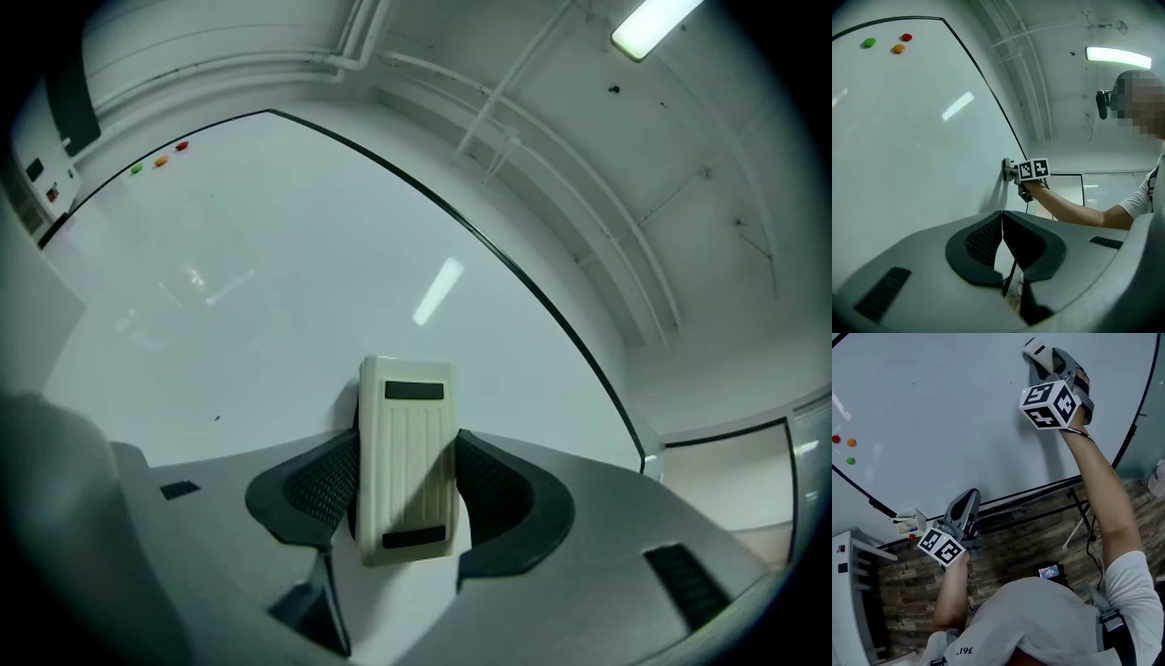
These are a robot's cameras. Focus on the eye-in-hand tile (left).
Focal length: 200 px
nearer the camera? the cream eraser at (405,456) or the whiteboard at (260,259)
The cream eraser
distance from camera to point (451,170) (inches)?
43.3 inches
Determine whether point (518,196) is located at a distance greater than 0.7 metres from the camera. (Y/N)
Y
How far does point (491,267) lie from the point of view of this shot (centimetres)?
21.9 centimetres
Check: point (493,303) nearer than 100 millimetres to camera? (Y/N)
N
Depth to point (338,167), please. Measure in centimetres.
21.3 centimetres
